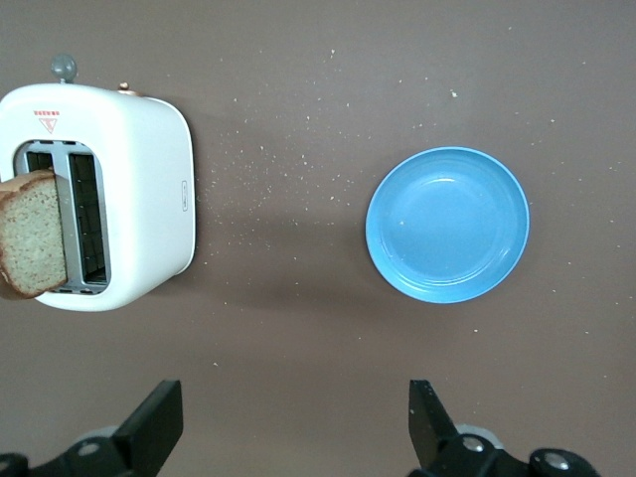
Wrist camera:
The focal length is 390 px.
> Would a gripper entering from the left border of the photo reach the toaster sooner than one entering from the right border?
yes
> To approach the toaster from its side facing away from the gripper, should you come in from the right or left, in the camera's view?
left
